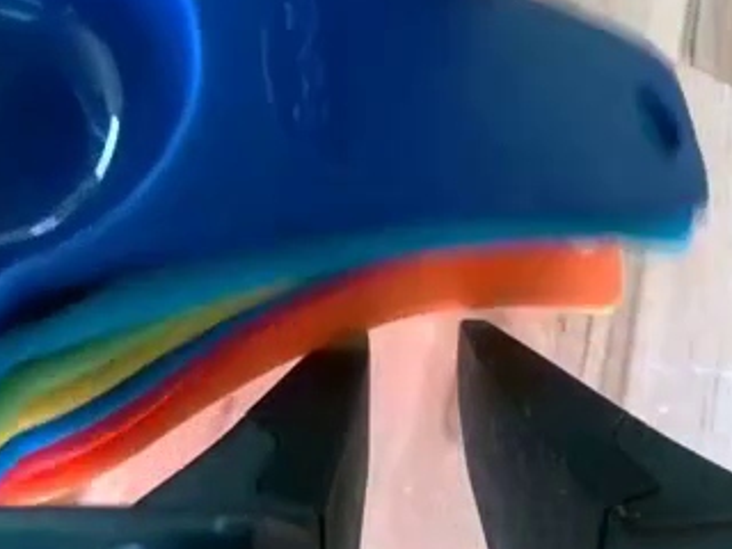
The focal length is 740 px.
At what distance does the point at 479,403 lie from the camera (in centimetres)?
9.3

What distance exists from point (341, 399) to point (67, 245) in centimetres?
3.2

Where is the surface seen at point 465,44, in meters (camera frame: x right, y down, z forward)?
(0.012, -0.029, 0.091)

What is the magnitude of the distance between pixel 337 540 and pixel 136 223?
1.33 inches

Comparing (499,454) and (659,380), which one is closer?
(499,454)

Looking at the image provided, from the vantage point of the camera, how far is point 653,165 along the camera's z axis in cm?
10.3

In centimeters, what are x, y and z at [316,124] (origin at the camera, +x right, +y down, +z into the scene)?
(-0.5, -1.6, 7.8)

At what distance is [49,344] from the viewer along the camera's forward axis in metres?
0.07

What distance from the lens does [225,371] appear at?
3.45 inches

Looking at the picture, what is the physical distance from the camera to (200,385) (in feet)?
0.28

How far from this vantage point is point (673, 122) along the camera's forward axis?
11.0cm

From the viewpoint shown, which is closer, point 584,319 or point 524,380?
point 524,380

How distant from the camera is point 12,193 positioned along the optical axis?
8.1cm

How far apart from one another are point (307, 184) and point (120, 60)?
1.10 inches

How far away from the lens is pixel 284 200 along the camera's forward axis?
7.5 centimetres

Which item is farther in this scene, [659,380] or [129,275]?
[659,380]

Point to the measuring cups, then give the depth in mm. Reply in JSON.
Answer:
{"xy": [74, 202], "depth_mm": 82}
